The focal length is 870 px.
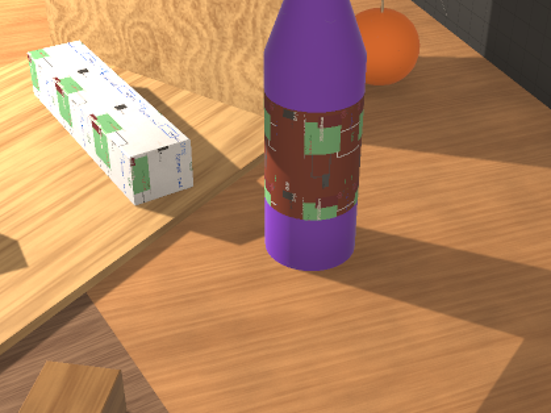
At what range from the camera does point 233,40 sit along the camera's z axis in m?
0.693

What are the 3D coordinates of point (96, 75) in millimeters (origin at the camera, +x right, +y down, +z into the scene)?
(-140, -102, 686)

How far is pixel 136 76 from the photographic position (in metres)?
0.773

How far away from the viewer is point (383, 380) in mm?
480

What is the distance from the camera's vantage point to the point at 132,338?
50.8 cm

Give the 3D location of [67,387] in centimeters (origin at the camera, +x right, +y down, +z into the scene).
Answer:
(-10.3, 9.0, 43.6)

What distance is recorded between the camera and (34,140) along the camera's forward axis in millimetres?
682

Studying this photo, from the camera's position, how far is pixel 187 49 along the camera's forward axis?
0.728 m

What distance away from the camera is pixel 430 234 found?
0.592 metres

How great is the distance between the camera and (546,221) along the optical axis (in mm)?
604

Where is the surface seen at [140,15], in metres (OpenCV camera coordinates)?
(-0.115, -0.162, 0.741)

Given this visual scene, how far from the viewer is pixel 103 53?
0.792m
